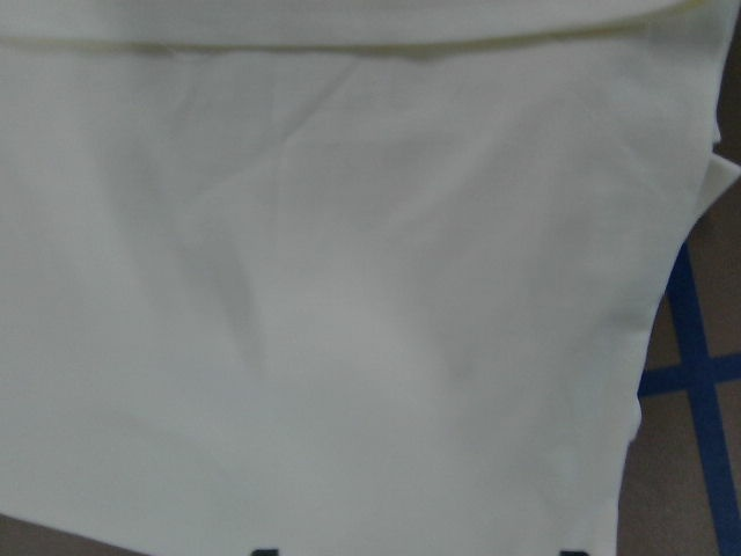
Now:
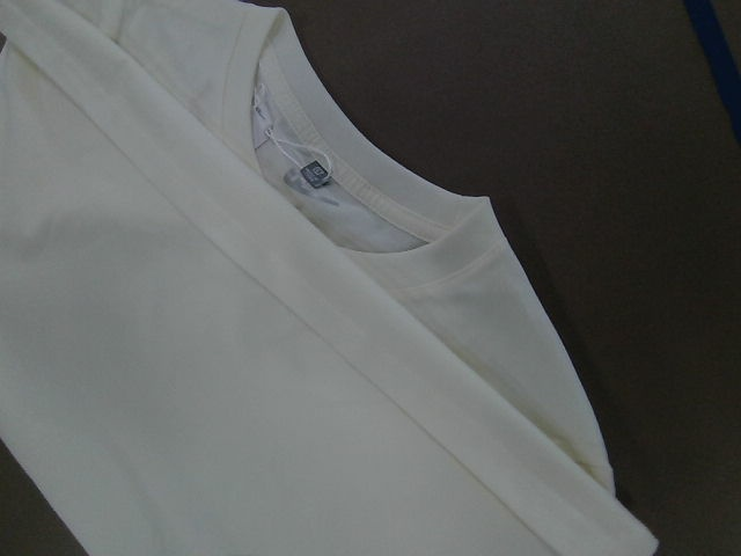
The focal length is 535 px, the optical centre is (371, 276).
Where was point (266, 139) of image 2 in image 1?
out of view
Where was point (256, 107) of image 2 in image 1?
out of view
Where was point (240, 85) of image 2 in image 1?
out of view
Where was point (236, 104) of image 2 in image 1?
out of view
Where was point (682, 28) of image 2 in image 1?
out of view
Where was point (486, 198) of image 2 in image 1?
out of view
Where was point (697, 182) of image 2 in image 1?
out of view
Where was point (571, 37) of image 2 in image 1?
out of view
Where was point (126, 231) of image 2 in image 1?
out of view
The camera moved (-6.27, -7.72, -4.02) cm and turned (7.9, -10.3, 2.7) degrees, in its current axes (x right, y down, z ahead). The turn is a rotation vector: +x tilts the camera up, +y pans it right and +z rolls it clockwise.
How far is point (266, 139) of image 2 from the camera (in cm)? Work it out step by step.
Same point in image 1: out of view, so can't triangulate
Estimated depth ~ 31.1 cm
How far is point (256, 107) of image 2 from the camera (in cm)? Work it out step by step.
Same point in image 1: out of view, so can't triangulate
Estimated depth ~ 31.3 cm
